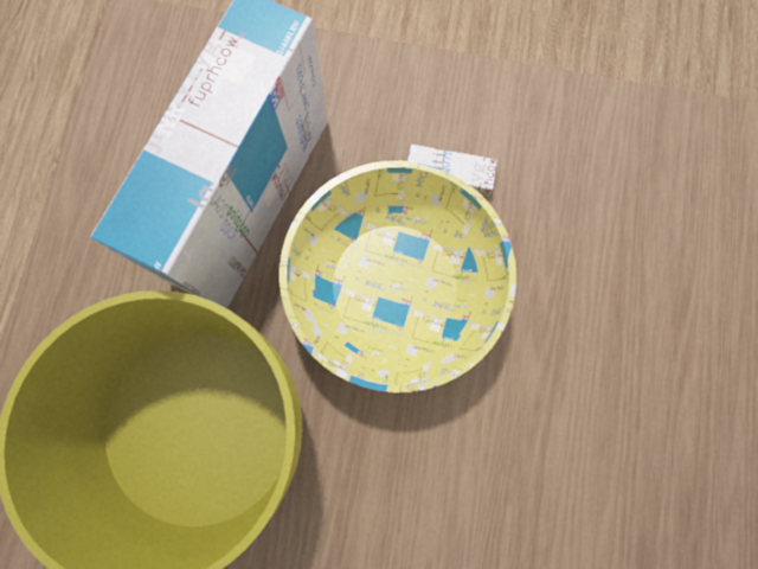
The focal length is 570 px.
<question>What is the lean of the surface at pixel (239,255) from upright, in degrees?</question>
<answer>about 0°</answer>
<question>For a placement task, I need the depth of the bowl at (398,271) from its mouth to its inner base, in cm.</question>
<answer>about 5.1 cm</answer>
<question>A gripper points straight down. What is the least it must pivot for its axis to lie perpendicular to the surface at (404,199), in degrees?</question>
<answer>about 52°</answer>
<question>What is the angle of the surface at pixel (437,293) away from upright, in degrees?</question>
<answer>about 90°</answer>
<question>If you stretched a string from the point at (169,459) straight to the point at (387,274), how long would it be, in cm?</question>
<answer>about 21.4 cm</answer>
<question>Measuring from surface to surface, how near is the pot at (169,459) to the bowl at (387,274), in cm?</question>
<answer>about 1.7 cm</answer>
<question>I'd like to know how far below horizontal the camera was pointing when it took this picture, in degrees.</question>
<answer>about 79°</answer>
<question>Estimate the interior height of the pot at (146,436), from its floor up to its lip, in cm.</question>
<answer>about 10.3 cm</answer>
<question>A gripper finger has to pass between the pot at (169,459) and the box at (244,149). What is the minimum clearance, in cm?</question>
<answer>about 0.5 cm</answer>
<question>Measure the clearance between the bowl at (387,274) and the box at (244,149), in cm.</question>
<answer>about 2.8 cm</answer>
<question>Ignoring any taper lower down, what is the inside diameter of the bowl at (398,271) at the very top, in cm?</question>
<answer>about 15.8 cm</answer>
